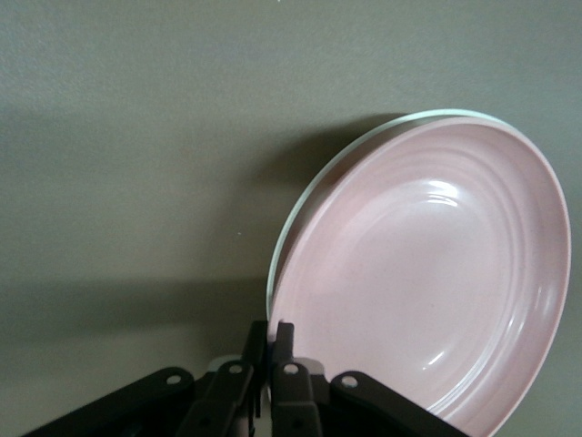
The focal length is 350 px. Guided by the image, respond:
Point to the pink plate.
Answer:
[427,273]

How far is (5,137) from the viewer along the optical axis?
15.2 centimetres

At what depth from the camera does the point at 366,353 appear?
193 mm

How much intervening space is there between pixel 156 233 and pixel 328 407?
11.9 centimetres

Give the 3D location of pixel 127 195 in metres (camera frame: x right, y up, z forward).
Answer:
(-0.081, 0.013, 0.171)

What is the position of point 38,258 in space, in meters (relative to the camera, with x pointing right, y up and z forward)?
(-0.123, -0.017, 0.169)

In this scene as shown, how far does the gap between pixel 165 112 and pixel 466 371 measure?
223 mm

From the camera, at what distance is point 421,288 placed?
0.196 meters

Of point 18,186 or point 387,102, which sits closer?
point 18,186

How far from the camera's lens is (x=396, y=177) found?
6.57 inches

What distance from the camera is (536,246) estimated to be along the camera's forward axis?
0.201 m

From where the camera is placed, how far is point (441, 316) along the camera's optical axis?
20.4cm

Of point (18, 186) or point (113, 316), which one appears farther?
point (113, 316)

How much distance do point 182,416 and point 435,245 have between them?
0.480 feet

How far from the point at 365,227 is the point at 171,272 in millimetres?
104

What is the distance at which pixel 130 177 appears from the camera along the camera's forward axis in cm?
16.9

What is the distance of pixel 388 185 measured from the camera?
168 mm

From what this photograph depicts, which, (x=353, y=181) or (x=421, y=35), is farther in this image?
(x=421, y=35)
